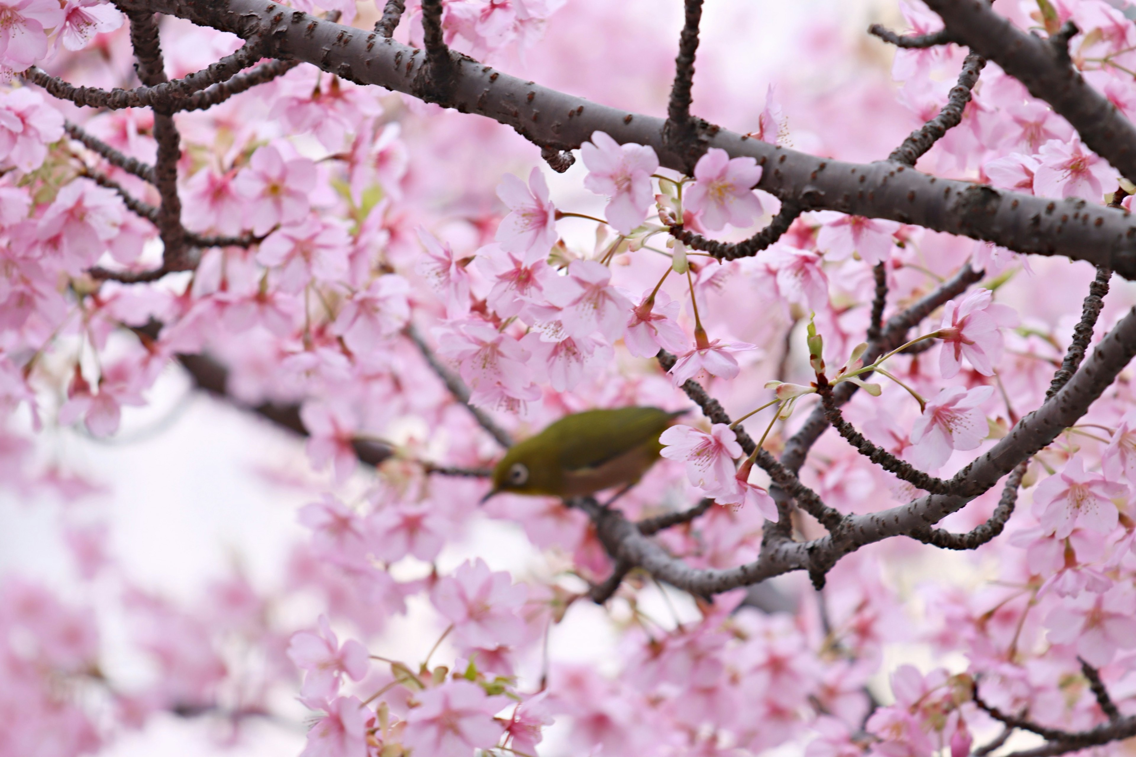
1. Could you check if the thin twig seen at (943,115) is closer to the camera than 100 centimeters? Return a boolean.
True
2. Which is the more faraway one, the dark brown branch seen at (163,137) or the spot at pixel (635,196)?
The dark brown branch seen at (163,137)
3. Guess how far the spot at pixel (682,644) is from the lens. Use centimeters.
83.5 centimeters
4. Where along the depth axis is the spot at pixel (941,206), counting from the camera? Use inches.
19.6 inches
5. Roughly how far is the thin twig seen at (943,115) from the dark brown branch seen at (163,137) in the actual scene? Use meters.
0.423 meters
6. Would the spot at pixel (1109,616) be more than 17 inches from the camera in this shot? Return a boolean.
True
